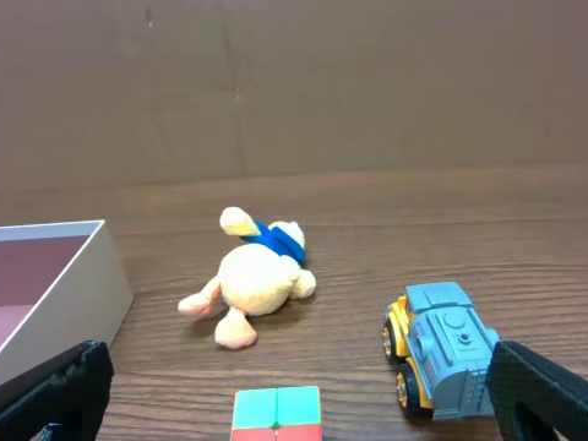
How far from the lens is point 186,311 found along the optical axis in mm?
343

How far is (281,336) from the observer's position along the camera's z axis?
34.1cm

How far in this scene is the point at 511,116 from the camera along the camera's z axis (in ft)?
1.839

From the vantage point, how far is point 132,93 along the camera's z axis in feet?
1.883

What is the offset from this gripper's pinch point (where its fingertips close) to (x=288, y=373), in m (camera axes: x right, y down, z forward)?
(-0.004, 0.084, 0.213)

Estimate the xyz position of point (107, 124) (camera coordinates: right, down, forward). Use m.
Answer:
(-0.283, -0.146, 0.599)

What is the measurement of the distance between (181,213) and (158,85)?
0.189 meters

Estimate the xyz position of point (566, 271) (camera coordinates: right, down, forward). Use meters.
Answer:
(0.263, 0.049, 0.380)

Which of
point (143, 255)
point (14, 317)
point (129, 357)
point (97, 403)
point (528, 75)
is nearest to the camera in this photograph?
point (97, 403)

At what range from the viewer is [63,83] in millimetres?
572

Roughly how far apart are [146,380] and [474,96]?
530 mm

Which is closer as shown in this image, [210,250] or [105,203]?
[210,250]

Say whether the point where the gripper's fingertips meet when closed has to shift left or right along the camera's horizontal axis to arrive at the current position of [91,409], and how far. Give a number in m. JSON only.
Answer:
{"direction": "left", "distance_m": 0.045}

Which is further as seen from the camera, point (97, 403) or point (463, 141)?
point (463, 141)

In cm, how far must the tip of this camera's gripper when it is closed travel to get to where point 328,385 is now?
22.0

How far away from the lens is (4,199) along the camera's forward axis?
65.4 cm

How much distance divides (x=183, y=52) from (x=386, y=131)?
1.007 feet

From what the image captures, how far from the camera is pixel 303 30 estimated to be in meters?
0.519

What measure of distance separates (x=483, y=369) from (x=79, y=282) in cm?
28.1

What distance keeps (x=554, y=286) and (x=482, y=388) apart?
0.715ft

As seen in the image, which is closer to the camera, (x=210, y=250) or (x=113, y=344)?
(x=113, y=344)

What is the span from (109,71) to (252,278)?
41.1cm

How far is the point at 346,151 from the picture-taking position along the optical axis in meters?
0.600

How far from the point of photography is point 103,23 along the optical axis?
529 millimetres

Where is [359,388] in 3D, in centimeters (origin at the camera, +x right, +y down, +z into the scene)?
(4.8, 12.4, 29.1)

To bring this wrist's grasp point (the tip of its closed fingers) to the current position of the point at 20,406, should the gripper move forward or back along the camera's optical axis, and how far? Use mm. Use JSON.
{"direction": "back", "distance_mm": 28}

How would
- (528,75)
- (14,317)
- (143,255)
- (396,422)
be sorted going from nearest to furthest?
(396,422) < (14,317) < (143,255) < (528,75)
